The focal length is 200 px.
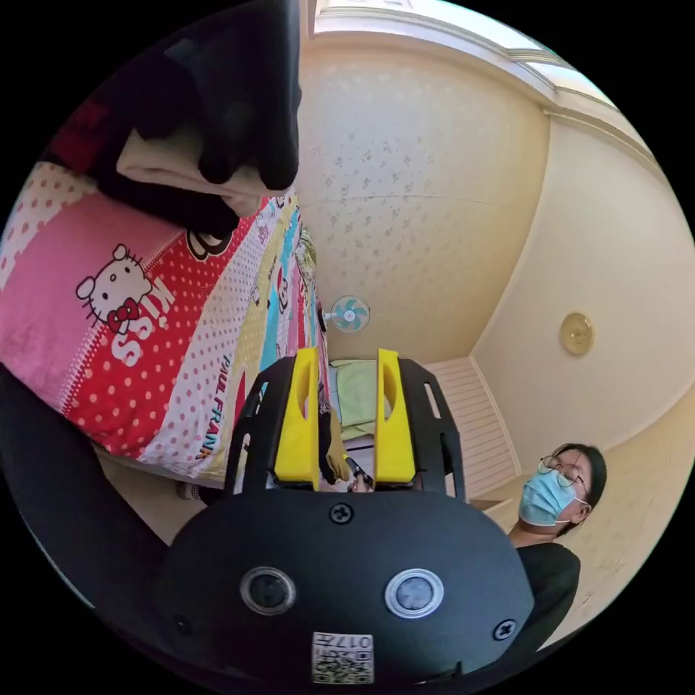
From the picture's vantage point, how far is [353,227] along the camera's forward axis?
1661mm

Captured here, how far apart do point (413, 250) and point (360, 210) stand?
71.0cm

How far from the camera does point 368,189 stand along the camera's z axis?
1397 mm

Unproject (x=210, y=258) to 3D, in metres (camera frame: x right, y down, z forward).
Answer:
(-0.289, -0.200, 0.336)

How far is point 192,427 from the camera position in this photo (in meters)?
0.27

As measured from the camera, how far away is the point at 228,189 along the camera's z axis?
8.28 inches

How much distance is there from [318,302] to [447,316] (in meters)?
1.86

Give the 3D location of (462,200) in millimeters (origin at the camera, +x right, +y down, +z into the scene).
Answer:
(1094, -1498, 1471)

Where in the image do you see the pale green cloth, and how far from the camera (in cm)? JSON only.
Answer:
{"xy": [357, 394], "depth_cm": 286.3}

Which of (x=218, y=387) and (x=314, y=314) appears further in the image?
(x=314, y=314)

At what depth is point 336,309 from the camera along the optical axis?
6.830ft

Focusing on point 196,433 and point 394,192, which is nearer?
point 196,433

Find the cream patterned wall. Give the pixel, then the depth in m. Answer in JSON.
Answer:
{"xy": [411, 187], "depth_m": 1.392}

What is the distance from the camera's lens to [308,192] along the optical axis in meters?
1.36

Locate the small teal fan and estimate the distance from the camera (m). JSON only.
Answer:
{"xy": [349, 313], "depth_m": 2.070}

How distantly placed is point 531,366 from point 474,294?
4.188ft

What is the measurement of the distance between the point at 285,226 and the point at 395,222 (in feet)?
3.74

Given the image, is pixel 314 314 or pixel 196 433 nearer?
pixel 196 433

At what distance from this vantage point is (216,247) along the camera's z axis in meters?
0.36

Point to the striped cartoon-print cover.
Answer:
[139, 318]

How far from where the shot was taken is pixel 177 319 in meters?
0.24
